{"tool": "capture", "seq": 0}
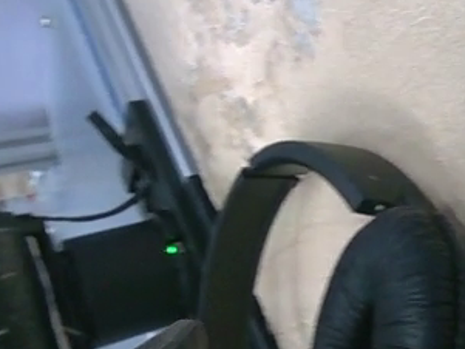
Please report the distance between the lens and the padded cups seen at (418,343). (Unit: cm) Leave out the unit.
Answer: 13.6
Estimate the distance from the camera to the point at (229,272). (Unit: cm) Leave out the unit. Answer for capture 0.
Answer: 29.8
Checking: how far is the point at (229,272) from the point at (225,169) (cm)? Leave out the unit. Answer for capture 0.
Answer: 6.3
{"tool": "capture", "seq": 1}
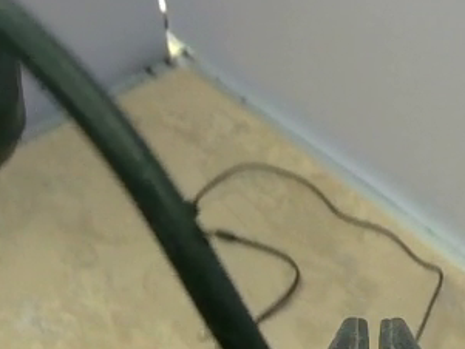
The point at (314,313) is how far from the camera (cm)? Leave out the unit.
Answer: 64.7
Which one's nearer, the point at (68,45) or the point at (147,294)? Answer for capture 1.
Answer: point at (147,294)
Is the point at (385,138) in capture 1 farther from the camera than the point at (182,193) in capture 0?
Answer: yes
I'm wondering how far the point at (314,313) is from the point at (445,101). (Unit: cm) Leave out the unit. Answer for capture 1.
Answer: 23.8
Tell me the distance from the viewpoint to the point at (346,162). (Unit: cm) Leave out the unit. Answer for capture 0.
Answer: 20.1
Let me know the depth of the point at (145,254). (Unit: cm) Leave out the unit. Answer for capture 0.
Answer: 37.7
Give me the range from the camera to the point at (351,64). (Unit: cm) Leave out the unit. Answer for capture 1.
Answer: 69.1
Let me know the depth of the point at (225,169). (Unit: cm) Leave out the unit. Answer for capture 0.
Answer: 34.3
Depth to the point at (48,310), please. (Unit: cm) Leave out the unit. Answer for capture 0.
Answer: 34.1
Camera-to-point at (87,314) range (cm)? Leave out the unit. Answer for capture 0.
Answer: 36.0
